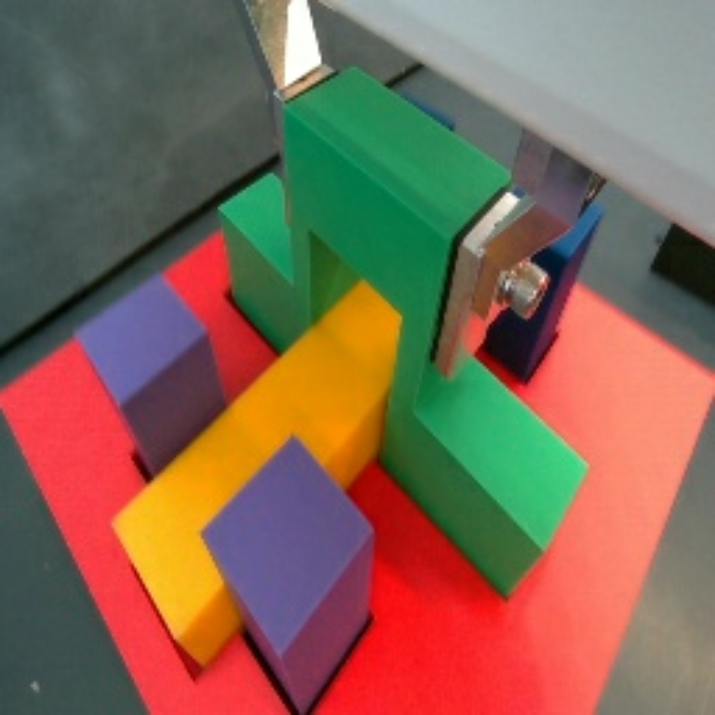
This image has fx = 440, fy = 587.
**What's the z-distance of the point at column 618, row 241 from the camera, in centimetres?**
32.7 centimetres

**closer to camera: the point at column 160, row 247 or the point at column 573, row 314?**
the point at column 573, row 314

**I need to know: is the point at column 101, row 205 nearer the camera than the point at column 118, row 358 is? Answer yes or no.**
no

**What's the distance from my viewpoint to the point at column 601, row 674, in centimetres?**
13.9 centimetres

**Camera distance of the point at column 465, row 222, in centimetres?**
10.8 centimetres

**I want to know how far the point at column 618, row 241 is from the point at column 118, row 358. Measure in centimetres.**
34.3 centimetres

